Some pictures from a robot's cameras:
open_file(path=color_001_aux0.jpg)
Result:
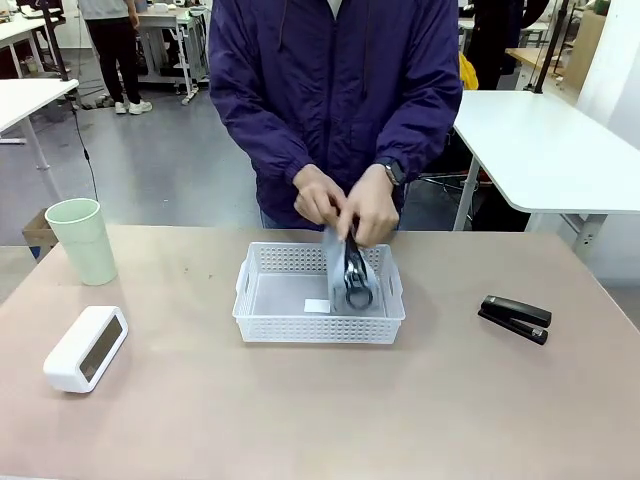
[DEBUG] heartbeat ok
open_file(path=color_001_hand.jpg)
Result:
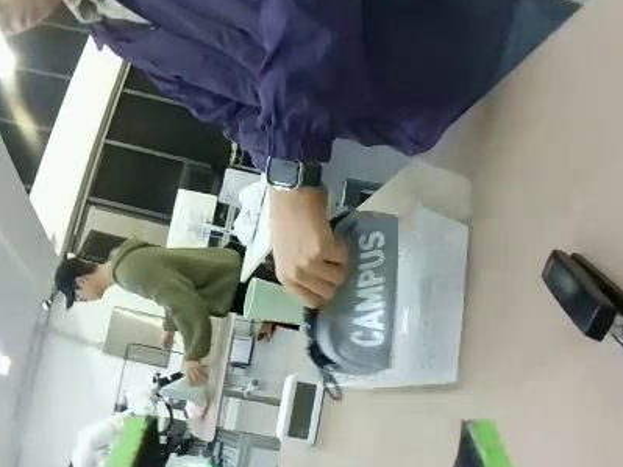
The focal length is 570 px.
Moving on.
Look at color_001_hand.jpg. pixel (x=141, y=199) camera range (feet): 18.5
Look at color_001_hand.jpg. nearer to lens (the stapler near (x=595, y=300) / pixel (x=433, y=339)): stapler near (x=595, y=300)
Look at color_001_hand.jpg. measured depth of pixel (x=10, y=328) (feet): 13.7
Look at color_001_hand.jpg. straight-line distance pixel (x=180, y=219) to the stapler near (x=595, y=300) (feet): 16.0
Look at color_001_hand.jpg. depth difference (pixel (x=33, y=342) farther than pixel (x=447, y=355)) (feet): 13.8
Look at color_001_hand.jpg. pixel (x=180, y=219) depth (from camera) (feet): 16.5
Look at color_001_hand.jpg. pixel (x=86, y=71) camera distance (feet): 17.5
